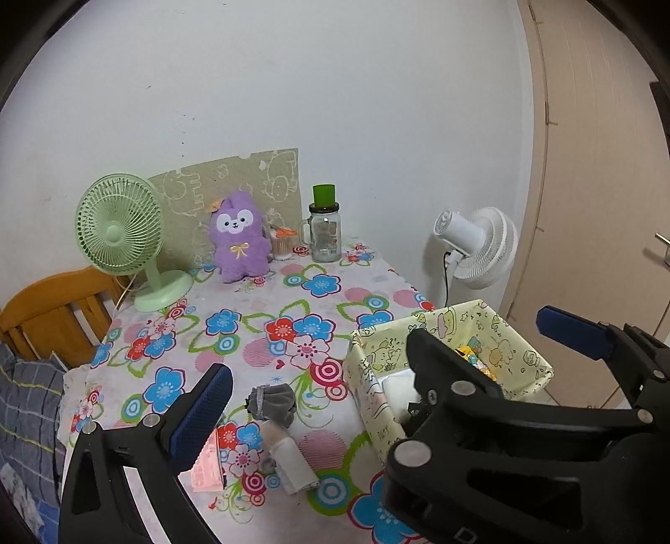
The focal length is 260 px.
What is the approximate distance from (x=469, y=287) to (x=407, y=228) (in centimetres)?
28.6

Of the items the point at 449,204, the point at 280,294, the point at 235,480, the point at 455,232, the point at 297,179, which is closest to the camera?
the point at 235,480

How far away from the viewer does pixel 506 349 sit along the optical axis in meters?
0.26

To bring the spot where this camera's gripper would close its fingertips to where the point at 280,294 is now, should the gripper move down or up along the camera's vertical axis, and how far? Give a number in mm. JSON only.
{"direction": "up", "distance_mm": 30}

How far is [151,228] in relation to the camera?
1.271 feet

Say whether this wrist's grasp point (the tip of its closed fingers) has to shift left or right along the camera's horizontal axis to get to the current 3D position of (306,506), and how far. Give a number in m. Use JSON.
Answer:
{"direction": "left", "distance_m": 0.031}

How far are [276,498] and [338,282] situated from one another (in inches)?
16.95

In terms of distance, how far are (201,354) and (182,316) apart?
13.9 cm

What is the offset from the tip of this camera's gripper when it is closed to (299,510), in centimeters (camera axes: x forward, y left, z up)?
(5.7, 3.8, -18.5)

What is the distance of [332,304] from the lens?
48.3 cm

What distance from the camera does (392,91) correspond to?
571 mm

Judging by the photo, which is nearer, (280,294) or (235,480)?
(235,480)

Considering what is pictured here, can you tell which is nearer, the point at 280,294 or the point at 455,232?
the point at 280,294

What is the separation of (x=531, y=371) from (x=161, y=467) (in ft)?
1.08

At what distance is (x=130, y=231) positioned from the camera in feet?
1.15

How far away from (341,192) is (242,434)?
0.64 metres

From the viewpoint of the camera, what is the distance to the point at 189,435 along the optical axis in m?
0.07

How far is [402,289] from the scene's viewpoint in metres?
0.52

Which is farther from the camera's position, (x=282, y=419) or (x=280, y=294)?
(x=280, y=294)

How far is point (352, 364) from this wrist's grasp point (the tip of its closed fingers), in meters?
0.15

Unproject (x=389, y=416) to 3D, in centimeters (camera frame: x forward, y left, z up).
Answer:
(18.6, -4.2, -9.9)

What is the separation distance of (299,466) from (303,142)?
68.3cm

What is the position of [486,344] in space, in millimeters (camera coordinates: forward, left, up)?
(299, -199, -69)

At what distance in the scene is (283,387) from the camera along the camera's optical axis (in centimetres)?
29.7

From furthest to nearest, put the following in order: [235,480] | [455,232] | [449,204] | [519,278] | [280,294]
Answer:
[519,278], [449,204], [455,232], [280,294], [235,480]

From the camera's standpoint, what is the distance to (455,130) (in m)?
0.69

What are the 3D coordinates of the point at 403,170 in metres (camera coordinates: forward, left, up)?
(0.719, -0.204, 0.377)
